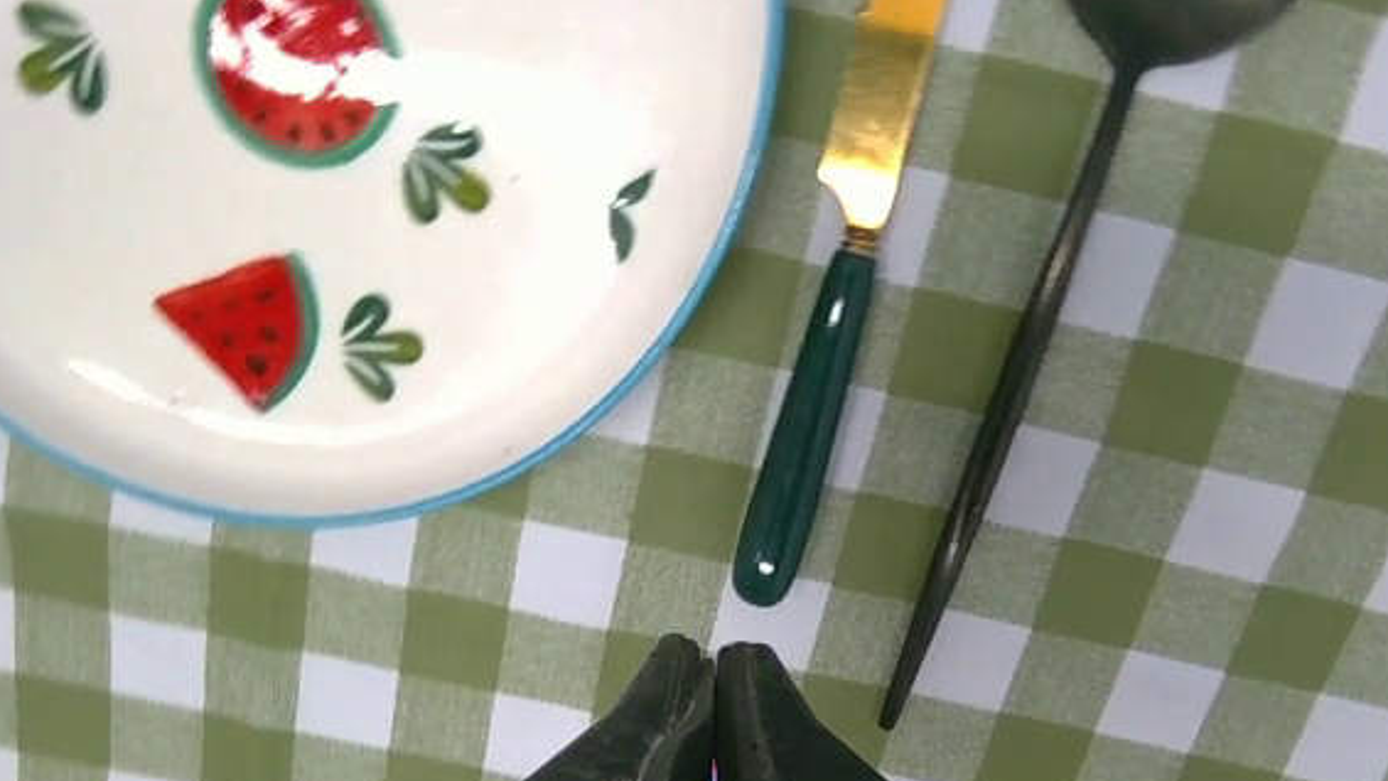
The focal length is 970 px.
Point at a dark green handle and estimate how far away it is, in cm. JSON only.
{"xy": [789, 487], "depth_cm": 21.6}
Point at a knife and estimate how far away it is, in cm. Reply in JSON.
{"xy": [897, 25], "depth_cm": 18.9}
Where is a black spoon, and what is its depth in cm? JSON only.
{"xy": [1155, 8], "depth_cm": 18.1}
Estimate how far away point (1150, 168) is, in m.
0.20
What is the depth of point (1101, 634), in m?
0.23
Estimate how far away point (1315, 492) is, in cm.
22.0
